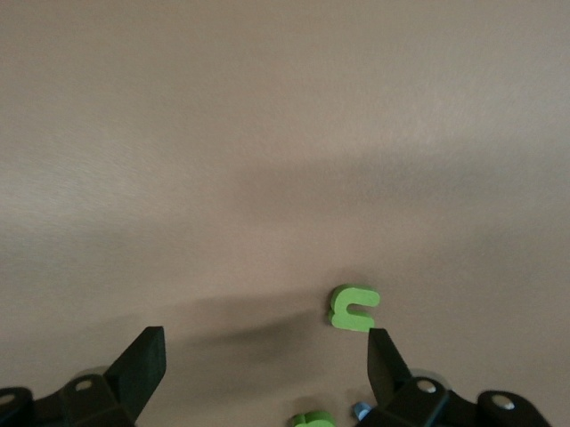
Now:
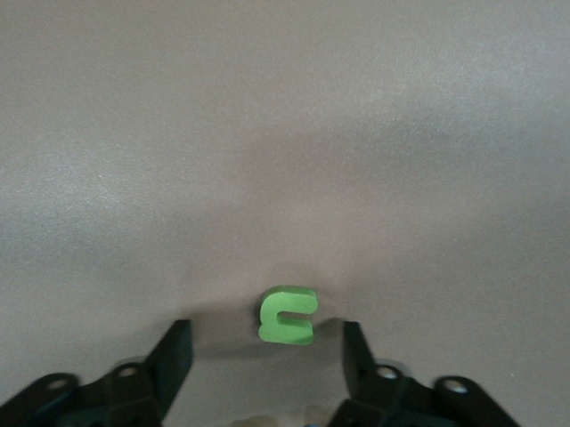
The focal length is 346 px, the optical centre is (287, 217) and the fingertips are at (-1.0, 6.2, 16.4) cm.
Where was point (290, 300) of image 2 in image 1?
[359, 294]
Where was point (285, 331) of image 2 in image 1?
[353, 320]
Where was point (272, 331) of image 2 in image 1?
[343, 319]
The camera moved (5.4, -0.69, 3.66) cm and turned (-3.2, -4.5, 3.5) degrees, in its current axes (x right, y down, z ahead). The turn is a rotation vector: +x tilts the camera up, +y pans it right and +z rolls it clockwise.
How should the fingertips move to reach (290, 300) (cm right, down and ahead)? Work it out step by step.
Match in image 1: (359, 294)
Lens distortion: small
With the camera's turn undone = (359, 294) rotated by (3.2, 4.5, -3.5) degrees = (391, 270)
Disparity in x = 391 - 290 = 101 px
Pixels from centre = 391 - 287 = 104 px
Depth = (focal length · move right - pixels from centre · move ahead) / disparity = (346 · 5.4 - 104 · 3.66) / 101 = (1868.4 - 380.64) / 101 = 1487.76 / 101 = 14.7 cm
Right of the camera = (x - centre x) · depth / focal length = (290 - 287) · 14.7 / 346 = 0.1 cm
Down from the camera = (y - centre y) · depth / focal length = (300 - 217) · 14.7 / 346 = 3.5 cm
Offset = (right, down, depth) - fingertips = (0.1, 3.5, 14.7) - (-1.0, 6.2, 16.4) = (1.1, -2.7, -1.7) cm
Would closing now pinch that exact spot? no
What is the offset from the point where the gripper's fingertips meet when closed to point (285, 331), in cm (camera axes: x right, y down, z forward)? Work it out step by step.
Match in image 1: (353, 320)
Lens distortion: small
With the camera's turn undone = (353, 320) rotated by (3.2, 4.5, -3.5) degrees = (386, 296)
Disparity in x = 386 - 285 = 101 px
Pixels from centre = 386 - 287 = 99 px
Depth = (focal length · move right - pixels from centre · move ahead) / disparity = (346 · 5.4 - 99 · 3.66) / 101 = (1868.4 - 362.34) / 101 = 1506.06 / 101 = 14.9 cm
Right of the camera = (x - centre x) · depth / focal length = (285 - 287) · 14.9 / 346 = -0.1 cm
Down from the camera = (y - centre y) · depth / focal length = (331 - 217) · 14.9 / 346 = 4.9 cm
Offset = (right, down, depth) - fingertips = (-0.1, 4.9, 14.9) - (-1.0, 6.2, 16.4) = (0.9, -1.3, -1.5) cm
Would closing now pinch that exact spot? maybe
